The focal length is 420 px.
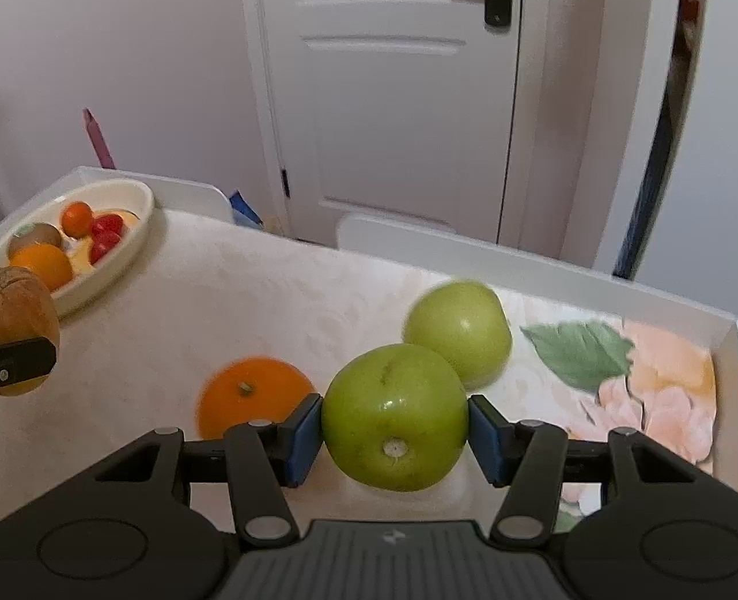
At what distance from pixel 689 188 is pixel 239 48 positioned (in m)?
1.312

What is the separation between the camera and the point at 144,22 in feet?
2.639

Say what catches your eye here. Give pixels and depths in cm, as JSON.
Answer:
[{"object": "loose orange", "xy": [254, 394], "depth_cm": 17.4}]

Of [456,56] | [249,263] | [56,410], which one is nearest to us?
[56,410]

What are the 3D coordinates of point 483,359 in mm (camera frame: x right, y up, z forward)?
(53, -28, 195)

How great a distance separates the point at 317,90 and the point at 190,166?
17.36 inches

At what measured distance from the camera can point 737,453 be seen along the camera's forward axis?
143mm

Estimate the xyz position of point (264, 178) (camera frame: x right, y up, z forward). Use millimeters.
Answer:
(-376, 432, 1471)

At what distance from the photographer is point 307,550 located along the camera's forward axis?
0.052 meters

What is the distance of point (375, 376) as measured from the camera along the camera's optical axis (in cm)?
12.0

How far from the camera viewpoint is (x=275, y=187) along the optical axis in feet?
4.939

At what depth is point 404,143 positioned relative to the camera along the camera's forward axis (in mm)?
1188

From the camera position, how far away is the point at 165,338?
0.260m

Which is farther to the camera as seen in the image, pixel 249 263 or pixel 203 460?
pixel 249 263

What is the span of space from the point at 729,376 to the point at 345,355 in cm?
22.8

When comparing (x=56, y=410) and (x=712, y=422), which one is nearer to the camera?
(x=712, y=422)

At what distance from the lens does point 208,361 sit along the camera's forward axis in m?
0.244

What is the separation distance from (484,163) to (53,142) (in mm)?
1095
